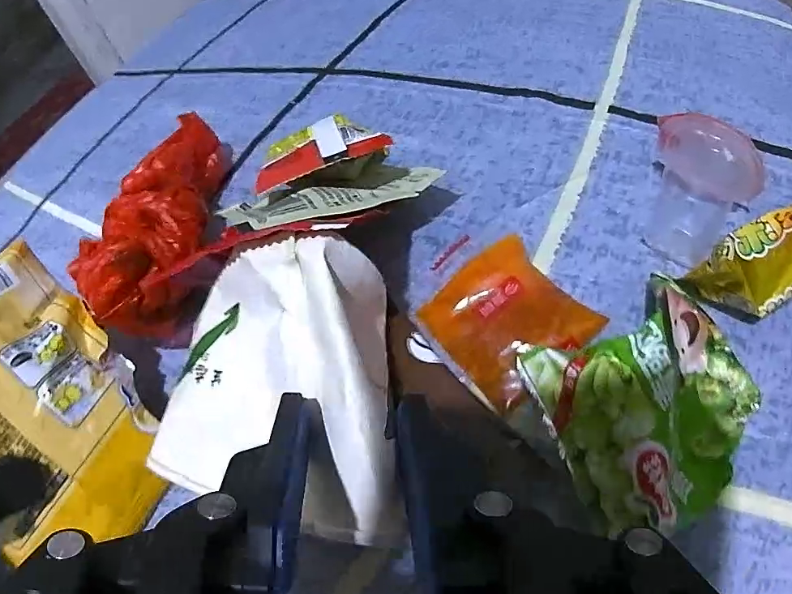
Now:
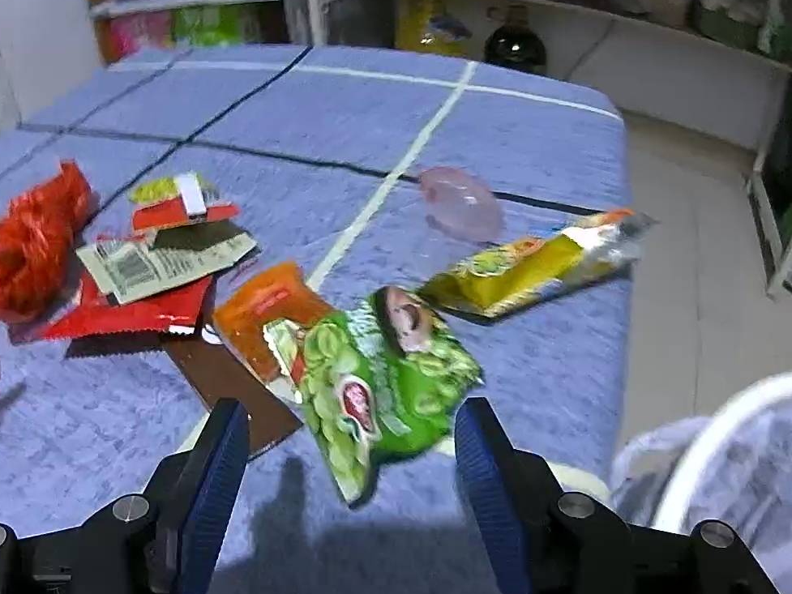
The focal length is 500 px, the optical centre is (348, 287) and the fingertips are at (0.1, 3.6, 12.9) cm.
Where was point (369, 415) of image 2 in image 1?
[666, 491]
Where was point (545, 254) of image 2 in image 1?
out of view
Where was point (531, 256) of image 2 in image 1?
out of view
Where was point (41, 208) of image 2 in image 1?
[163, 182]
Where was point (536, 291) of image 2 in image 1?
out of view
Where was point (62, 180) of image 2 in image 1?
[182, 138]
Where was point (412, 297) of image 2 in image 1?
[679, 292]
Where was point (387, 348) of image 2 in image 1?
[676, 384]
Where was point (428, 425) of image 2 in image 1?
[709, 475]
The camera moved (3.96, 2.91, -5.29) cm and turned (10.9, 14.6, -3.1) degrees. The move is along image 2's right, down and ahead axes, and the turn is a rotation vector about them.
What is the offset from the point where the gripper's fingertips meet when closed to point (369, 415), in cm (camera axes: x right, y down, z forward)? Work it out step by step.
In image 1: (666, 491)
Lens distortion: too large to triangulate
Depth ≈ 14.8 cm
Right of the camera = (x - centre x) · depth / focal length = (369 - 348) · 14.8 / 500 = 0.6 cm
Down from the camera = (y - centre y) · depth / focal length = (415 - 287) · 14.8 / 500 = 3.8 cm
Offset = (right, down, depth) - fingertips = (0.6, 3.8, 14.8) - (0.1, 3.6, 12.9) = (0.5, 0.2, 1.9) cm
Would the fingertips close on that exact spot? no
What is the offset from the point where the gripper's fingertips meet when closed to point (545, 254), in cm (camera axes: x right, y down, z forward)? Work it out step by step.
In image 1: out of view, so can't triangulate
Depth ≈ 20.3 cm
Right of the camera ≈ 8.5 cm
Down from the camera ≈ -1.4 cm
Offset = (right, down, depth) - fingertips = (8.5, -1.4, 20.3) - (0.1, 3.6, 12.9) = (8.4, -5.0, 7.4) cm
Would the fingertips close on that exact spot? no
